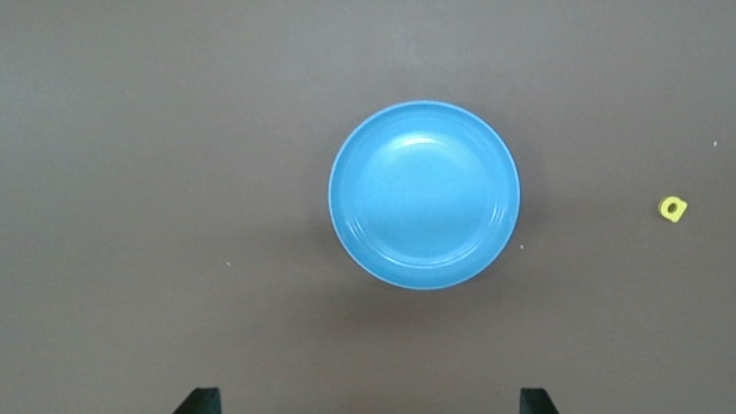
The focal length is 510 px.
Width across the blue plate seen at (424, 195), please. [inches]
approximately 8 inches
